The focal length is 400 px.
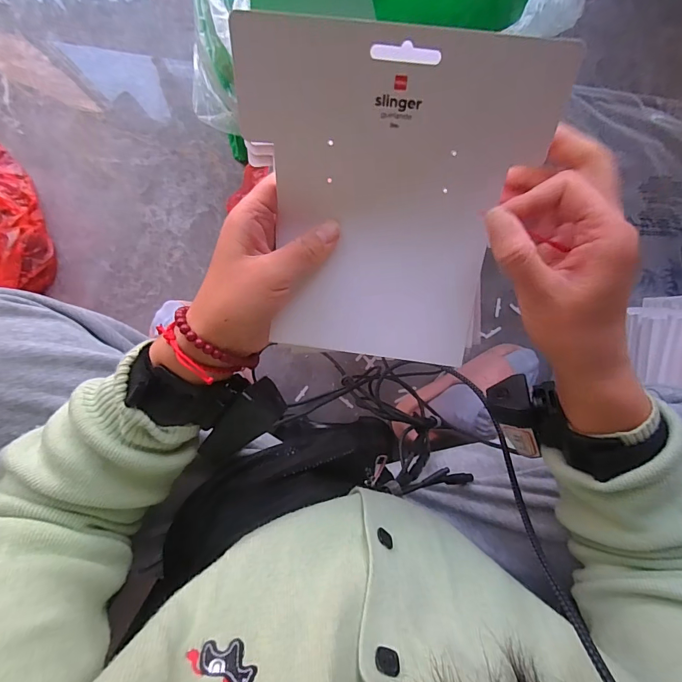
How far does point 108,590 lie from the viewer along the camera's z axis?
251mm

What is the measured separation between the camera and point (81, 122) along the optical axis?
0.63 meters

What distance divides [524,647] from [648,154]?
31.63 inches

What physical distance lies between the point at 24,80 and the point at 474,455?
84.5 centimetres

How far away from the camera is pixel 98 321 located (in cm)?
36.4

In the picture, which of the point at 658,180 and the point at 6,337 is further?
the point at 658,180

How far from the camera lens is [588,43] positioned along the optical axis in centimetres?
67.4

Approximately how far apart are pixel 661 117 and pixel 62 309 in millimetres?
935

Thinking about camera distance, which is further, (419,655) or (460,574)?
(460,574)

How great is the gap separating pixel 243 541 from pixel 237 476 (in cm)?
12.2

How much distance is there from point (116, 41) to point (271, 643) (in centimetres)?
83.4

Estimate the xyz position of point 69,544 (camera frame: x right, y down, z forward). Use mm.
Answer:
(-164, 124, 240)

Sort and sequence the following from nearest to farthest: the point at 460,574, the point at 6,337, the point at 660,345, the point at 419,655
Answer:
the point at 419,655, the point at 460,574, the point at 6,337, the point at 660,345

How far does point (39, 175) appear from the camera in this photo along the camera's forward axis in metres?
0.64

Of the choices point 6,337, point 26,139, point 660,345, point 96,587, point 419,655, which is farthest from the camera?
point 26,139

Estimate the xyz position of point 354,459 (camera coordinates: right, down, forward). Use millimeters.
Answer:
(13, 111, 365)

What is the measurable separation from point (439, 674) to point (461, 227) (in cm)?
23.9

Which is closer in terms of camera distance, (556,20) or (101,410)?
(101,410)

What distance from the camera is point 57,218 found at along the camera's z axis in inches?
25.61

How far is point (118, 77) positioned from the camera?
63.6cm

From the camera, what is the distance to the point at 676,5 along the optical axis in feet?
2.21

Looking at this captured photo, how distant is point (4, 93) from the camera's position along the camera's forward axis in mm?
628

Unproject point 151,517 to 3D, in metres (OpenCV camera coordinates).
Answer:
(-0.177, 0.168, 0.373)
